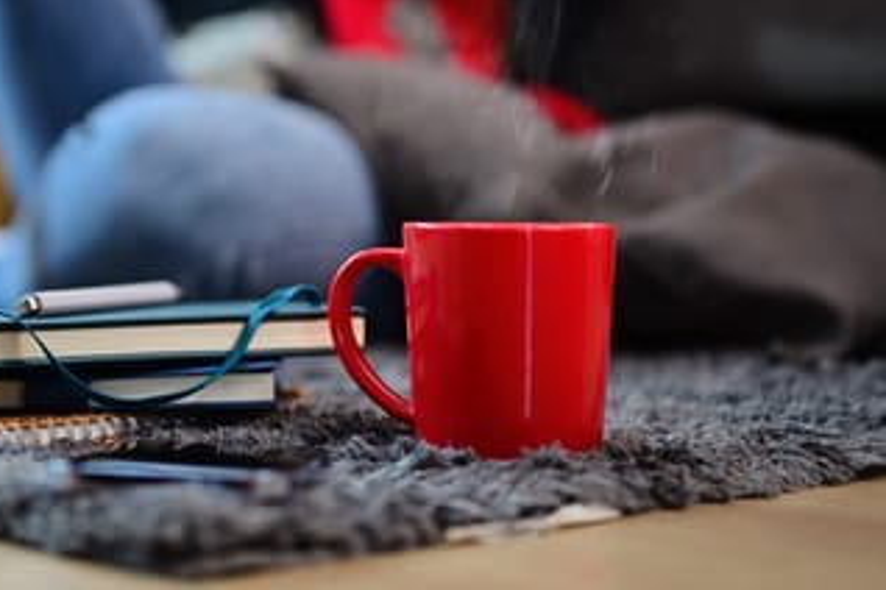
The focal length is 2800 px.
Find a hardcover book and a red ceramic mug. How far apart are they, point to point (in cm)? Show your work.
Hardcover book: at (76, 335), depth ≈ 124.9 cm
Red ceramic mug: at (494, 332), depth ≈ 117.5 cm
Offset in the image plane ≈ 17.7 cm
Depth offset = 124.9 − 117.5 = 7.4 cm
Total distance = √(offset in the image plane² + depth offset²) = √(17.7² + 7.4²) = 19.2 cm
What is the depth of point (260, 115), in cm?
169.3
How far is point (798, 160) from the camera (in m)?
1.76
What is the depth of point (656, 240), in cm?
166.4
